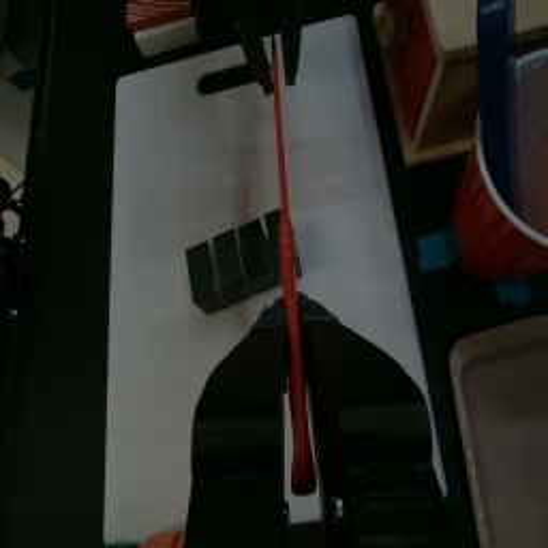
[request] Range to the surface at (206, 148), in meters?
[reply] Estimated at 0.359 meters.
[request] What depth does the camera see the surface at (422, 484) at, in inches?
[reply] Estimated at 2.7 inches.
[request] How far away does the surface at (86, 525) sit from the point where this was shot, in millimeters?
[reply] 283 millimeters or so.
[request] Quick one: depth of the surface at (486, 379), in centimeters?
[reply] Looks like 26.0 centimeters.
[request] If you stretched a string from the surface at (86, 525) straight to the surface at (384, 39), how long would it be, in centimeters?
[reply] Best guess: 44.4 centimeters.
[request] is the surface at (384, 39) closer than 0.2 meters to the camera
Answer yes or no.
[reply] no
